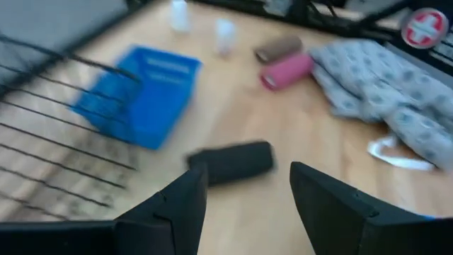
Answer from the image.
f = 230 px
1. How far must you still advance to be level with the brown block?
A. 23.9 centimeters
B. 37.1 centimeters
C. 57.6 centimeters
B
2. What move in the plane perpendicular to the gripper's axis makes the tool tip face the brown block head-on?
A. right 8.5 centimeters / down 5.3 centimeters
B. right 8.5 centimeters / up 5.3 centimeters
C. left 8.5 centimeters / up 5.3 centimeters
D. left 8.5 centimeters / down 5.3 centimeters
B
